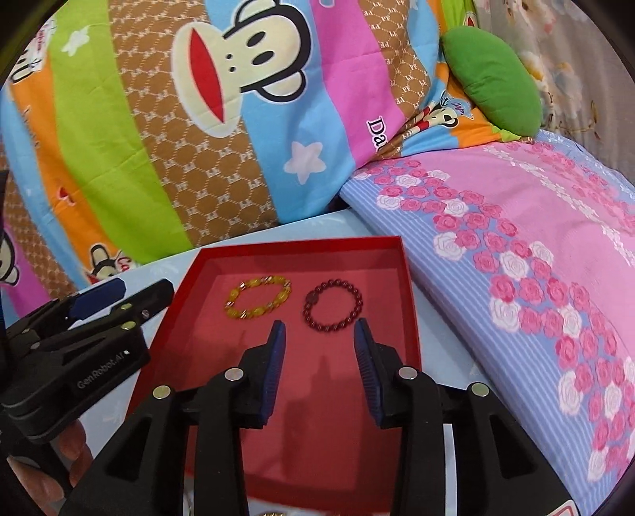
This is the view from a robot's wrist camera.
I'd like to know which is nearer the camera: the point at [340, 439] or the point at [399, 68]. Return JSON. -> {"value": "point at [340, 439]"}
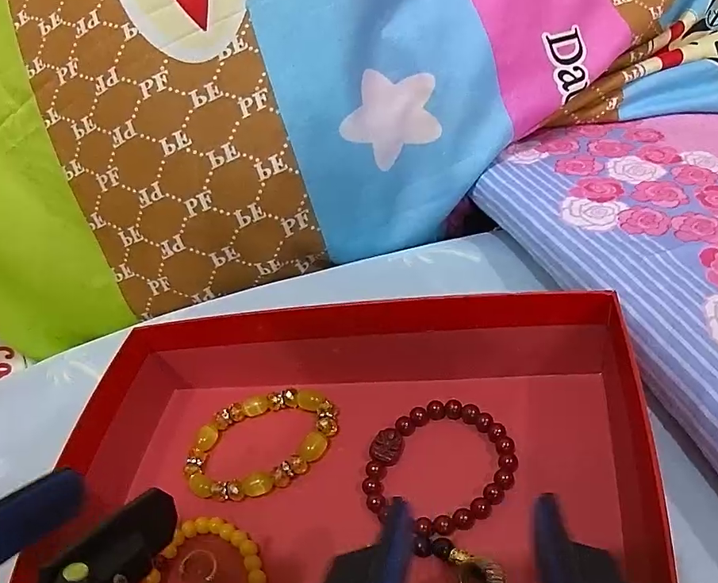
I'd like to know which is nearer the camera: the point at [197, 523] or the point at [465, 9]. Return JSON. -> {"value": "point at [197, 523]"}
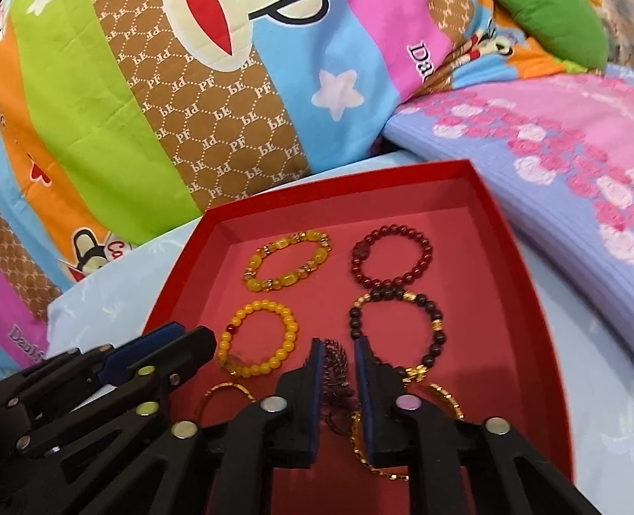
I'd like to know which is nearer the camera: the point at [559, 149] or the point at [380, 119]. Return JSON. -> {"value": "point at [559, 149]"}
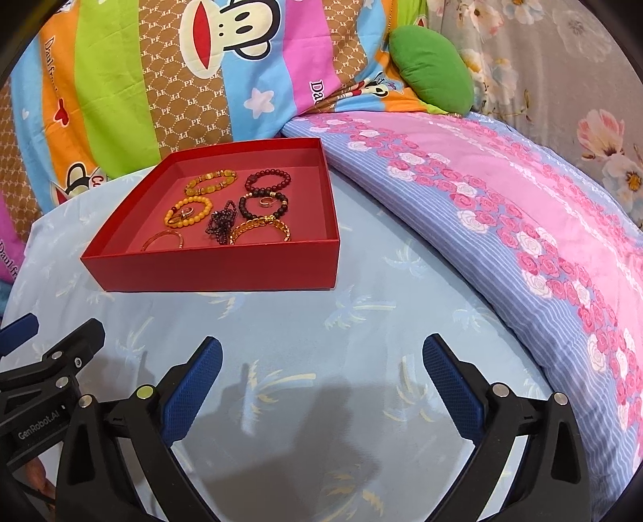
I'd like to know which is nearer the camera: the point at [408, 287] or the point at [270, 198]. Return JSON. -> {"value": "point at [408, 287]"}
